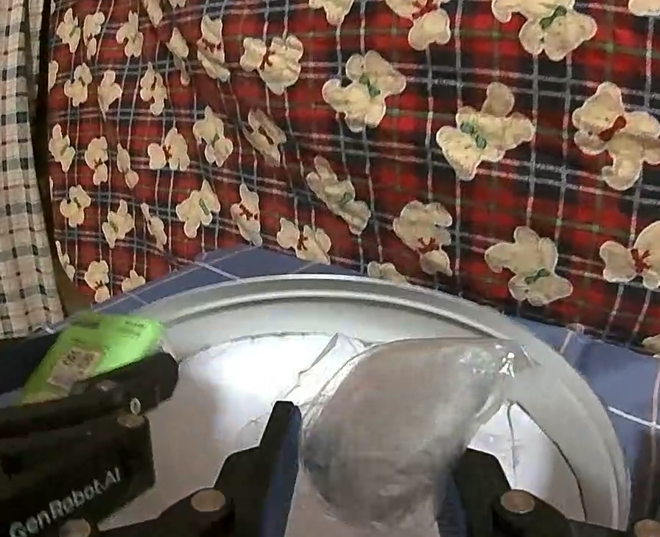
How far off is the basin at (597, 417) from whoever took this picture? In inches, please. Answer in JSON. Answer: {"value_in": 6.5}
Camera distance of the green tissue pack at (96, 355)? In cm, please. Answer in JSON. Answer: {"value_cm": 15.4}
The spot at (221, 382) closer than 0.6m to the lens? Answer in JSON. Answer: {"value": true}
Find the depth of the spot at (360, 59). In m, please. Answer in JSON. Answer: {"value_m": 0.360}
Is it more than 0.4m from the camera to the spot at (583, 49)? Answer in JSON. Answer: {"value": false}
